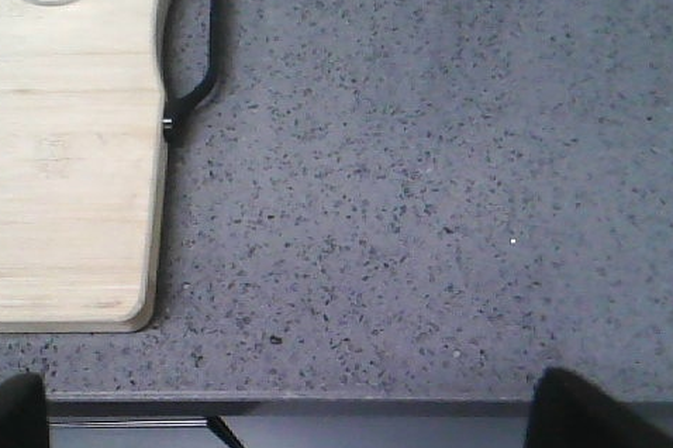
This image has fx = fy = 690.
From the wrist camera's point of view, how high or low is the black handle at x=179, y=106 relative to the gripper's aim (mm)? Reply in plain English.
Answer: In the tool frame, the black handle at x=179, y=106's up/down displacement from the approach line is 18 mm up.
Give the horizontal offset in the image from the fingertips to the black handle at x=179, y=106. [mm] Reply in plain English.
Answer: Relative to the jaws, the side-to-side position of the black handle at x=179, y=106 is 49 mm to the left.
Estimate the camera's range to the black handle at x=179, y=106. [mm] Reply in plain English.
Answer: In this image, the depth of the black handle at x=179, y=106 is roughly 292 mm.
